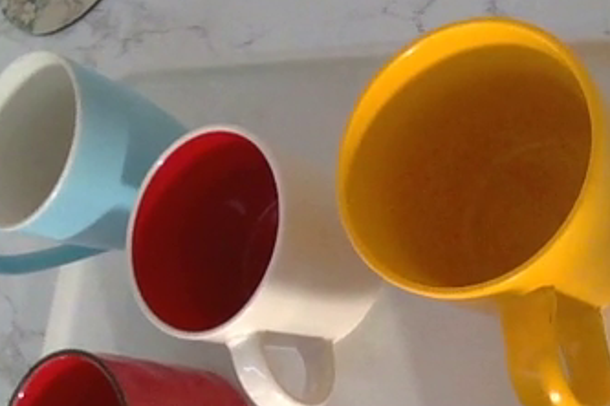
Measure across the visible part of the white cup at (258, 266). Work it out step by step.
Physical span: about 10.8 cm
Edges: (145, 178), (345, 335)
Span in pixels = sqrt((345 - 145)^2 + (335 - 178)^2) = 254 px
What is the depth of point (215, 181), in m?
0.319
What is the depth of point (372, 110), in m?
0.226
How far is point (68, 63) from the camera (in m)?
0.306
